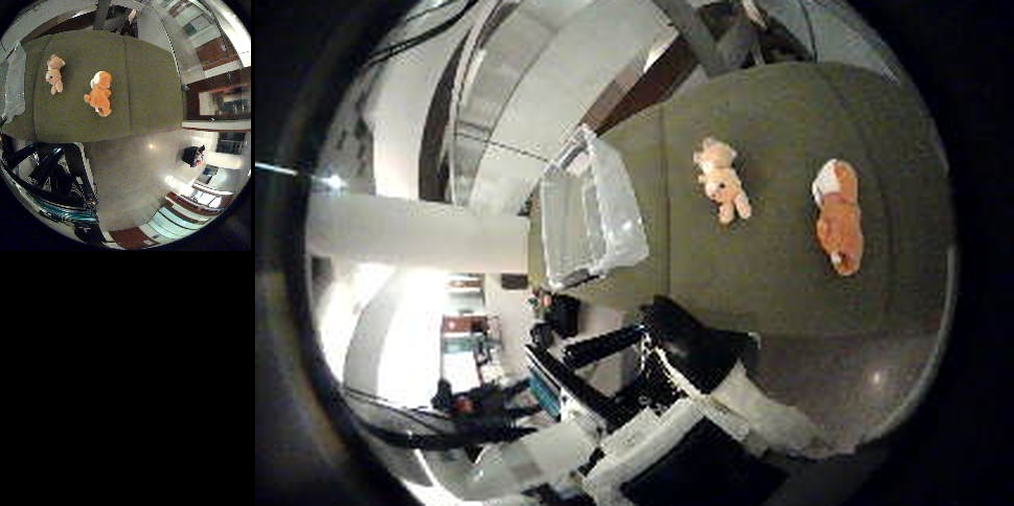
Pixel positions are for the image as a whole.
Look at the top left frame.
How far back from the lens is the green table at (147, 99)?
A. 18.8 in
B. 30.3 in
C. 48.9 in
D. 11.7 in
A
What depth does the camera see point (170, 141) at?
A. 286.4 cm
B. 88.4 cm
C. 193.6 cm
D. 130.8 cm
D
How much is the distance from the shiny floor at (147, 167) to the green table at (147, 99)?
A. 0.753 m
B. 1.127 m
B
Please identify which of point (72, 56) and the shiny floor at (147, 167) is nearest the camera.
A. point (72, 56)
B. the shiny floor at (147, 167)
A
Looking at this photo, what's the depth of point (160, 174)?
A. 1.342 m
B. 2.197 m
A
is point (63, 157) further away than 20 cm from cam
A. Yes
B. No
A
